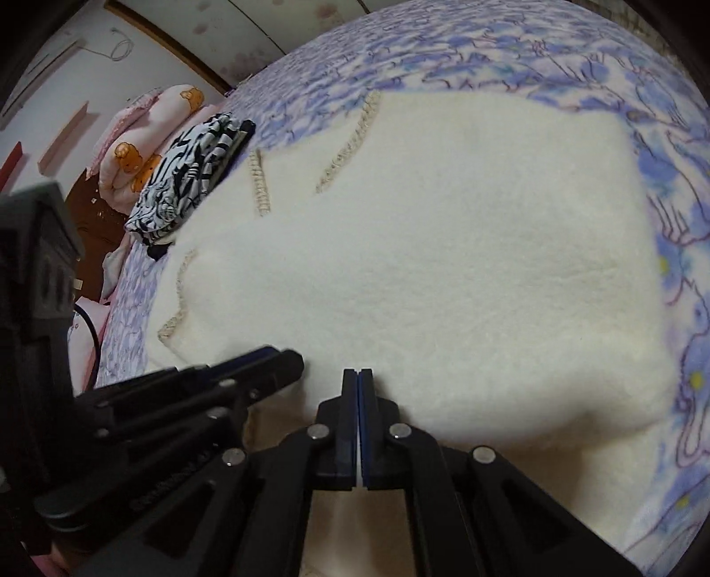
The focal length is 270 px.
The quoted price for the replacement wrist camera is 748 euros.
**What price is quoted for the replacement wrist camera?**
748 euros

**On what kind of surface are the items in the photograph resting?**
A floral-patterned fabric surface, apparently a bed

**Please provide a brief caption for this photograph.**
Robotic gripper above a garment

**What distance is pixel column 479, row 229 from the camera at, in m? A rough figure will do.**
0.14 metres.

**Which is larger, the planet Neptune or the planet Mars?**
Neptune is considerably larger than Mars.

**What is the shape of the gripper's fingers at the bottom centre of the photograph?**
The fingers taper to narrow, straight tips that meet side by side.

